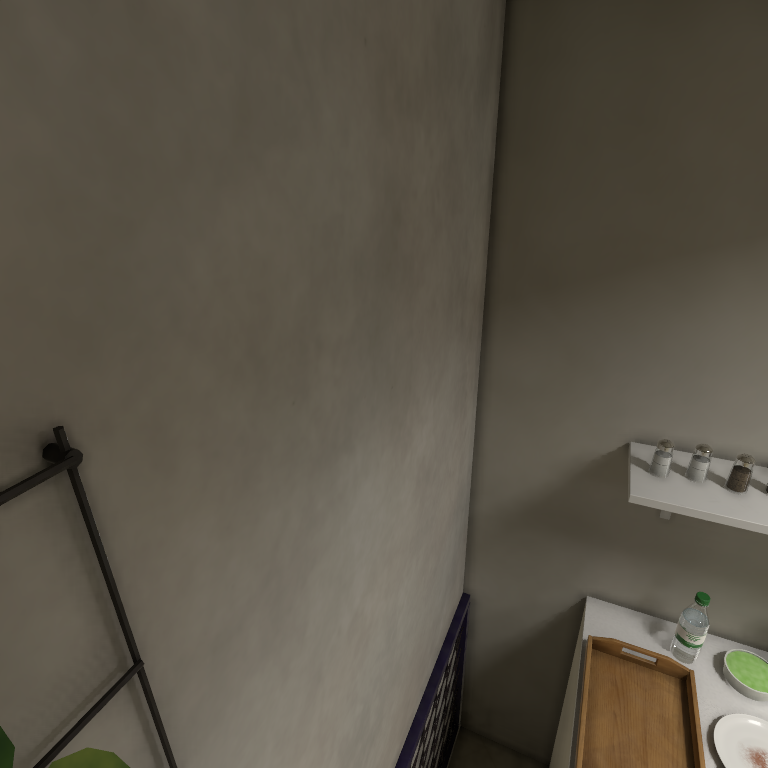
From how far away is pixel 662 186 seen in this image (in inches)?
40.12

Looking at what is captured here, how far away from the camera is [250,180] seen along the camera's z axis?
41.3 cm

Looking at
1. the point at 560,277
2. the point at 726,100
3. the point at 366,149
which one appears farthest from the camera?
the point at 560,277

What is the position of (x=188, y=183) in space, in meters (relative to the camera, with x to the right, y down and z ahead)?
(-0.143, -0.147, 0.355)

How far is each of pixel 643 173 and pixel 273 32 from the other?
0.900 m

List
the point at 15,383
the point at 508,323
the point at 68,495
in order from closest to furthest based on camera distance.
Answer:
the point at 15,383 → the point at 68,495 → the point at 508,323

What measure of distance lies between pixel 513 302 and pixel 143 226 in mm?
1047

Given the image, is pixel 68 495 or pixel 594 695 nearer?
pixel 68 495

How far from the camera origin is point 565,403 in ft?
4.233

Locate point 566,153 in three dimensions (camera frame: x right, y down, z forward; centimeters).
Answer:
(40.1, -50.7, 106.9)

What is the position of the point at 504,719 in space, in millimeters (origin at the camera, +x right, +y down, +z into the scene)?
(467, 1301, 1885)

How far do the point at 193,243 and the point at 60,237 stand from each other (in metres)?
0.101

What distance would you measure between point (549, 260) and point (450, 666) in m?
1.367

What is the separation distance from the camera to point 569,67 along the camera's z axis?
3.305 ft

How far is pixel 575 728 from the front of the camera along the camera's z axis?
115.0 cm

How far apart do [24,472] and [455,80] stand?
0.843 metres

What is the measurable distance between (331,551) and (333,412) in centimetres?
20.8

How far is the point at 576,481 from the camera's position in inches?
53.72

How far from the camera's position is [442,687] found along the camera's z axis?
5.185ft

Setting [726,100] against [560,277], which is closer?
[726,100]

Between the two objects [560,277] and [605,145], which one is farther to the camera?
[560,277]

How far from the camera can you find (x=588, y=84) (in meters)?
1.005

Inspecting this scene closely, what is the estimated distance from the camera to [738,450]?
1155 mm
